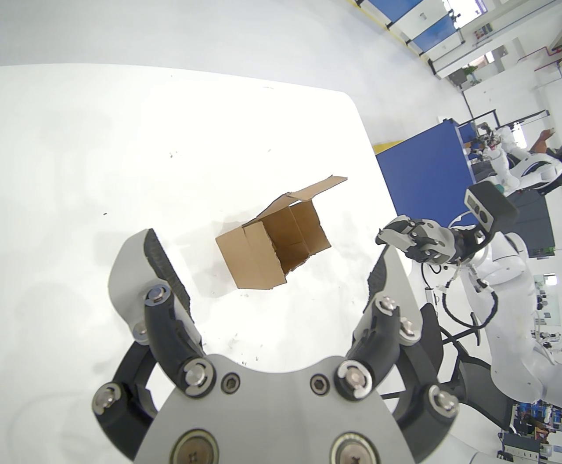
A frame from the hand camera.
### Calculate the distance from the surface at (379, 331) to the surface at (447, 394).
approx. 2.8 cm

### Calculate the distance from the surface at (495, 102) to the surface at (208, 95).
approx. 749.4 cm

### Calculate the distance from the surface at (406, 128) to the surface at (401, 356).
approx. 420.1 cm

